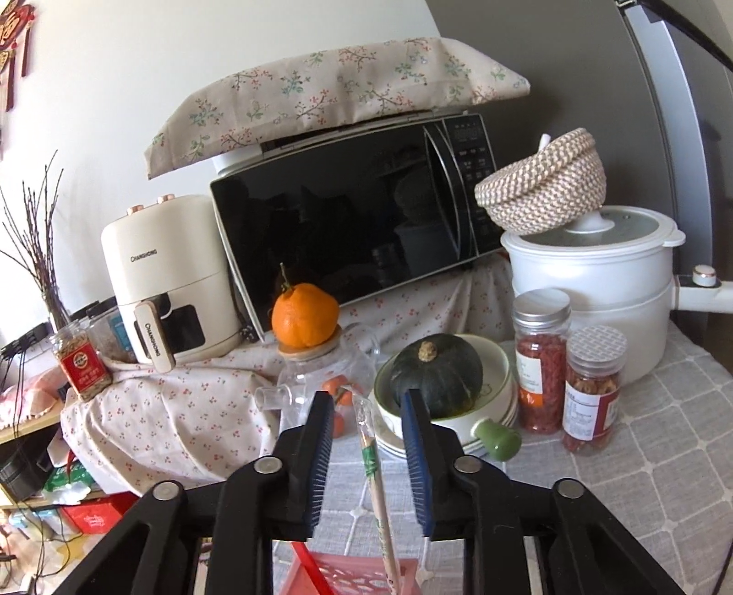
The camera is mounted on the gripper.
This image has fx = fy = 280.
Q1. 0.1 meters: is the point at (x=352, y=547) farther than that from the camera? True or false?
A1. True.

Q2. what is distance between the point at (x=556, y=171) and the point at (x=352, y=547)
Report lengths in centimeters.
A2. 41.6

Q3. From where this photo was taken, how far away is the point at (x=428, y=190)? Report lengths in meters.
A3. 0.505

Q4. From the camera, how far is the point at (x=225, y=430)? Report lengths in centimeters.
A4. 50.2

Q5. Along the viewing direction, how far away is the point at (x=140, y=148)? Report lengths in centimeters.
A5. 59.8

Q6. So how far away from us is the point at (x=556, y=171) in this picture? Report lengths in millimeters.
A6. 287

